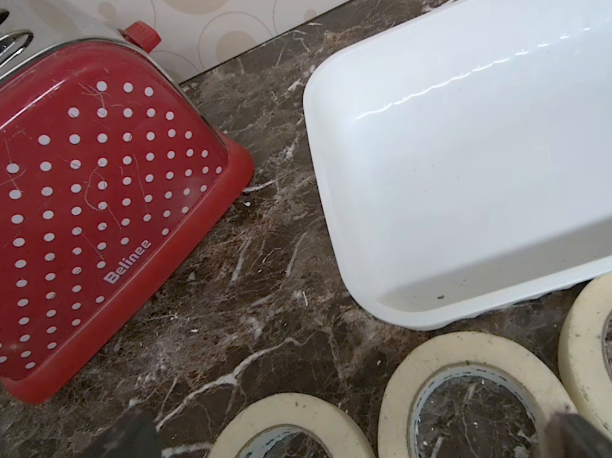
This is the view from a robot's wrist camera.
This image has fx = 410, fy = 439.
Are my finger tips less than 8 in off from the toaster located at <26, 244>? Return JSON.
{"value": false}
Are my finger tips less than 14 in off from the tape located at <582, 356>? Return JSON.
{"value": true}
